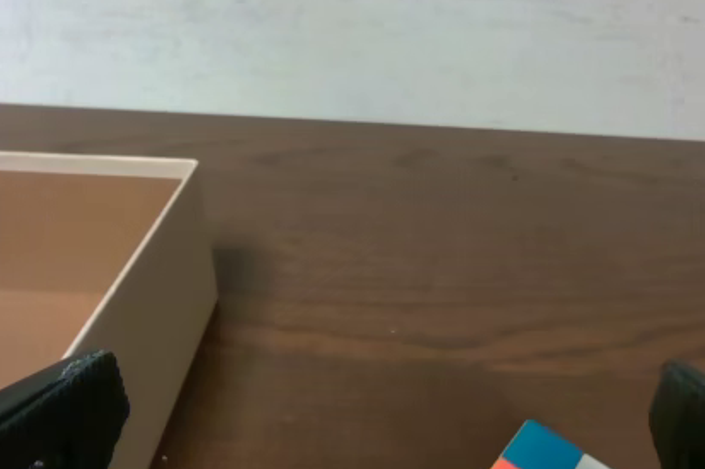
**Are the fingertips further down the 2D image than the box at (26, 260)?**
Yes

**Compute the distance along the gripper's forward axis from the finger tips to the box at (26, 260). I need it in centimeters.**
22.2

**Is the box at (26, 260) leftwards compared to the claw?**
Yes

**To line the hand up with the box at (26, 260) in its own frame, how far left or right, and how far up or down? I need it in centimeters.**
22.1 to the left; 10.5 down

